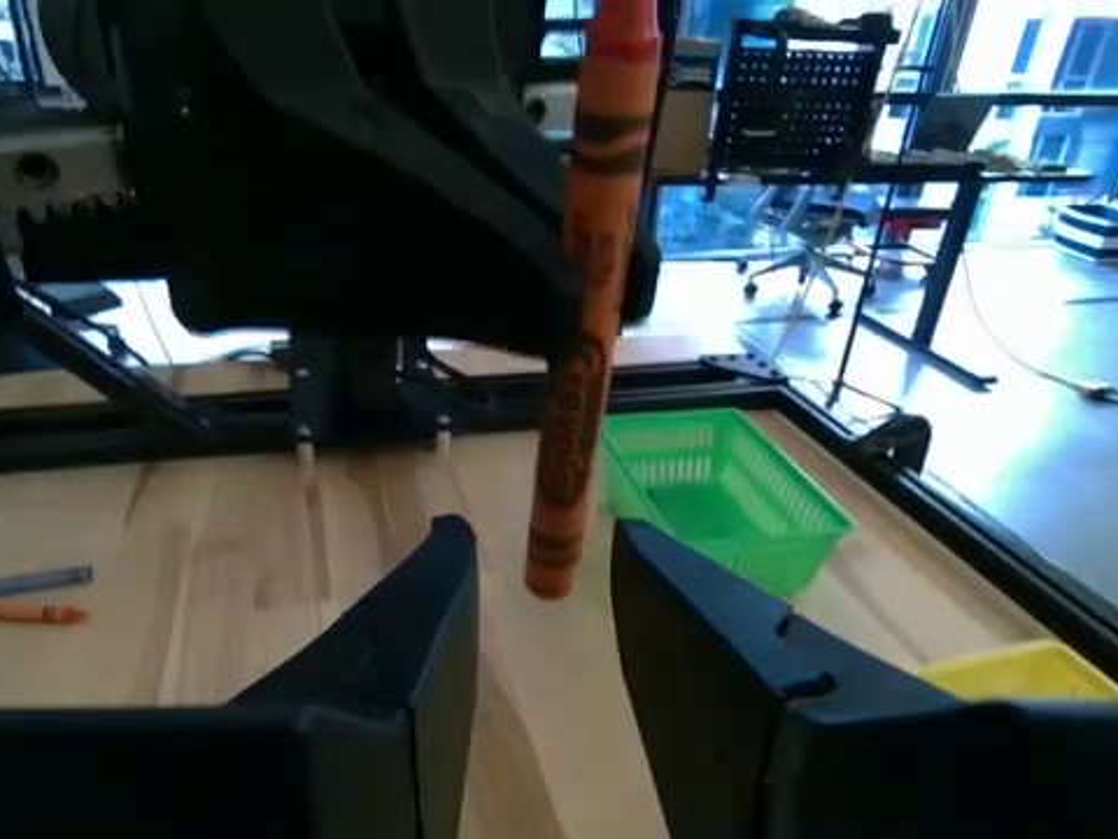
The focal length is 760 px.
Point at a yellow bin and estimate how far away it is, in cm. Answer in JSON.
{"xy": [1025, 672], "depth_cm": 34.6}
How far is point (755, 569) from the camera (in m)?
0.434
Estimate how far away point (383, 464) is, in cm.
57.9
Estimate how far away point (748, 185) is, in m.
2.251
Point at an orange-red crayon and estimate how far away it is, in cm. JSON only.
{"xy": [618, 115], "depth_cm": 8.2}
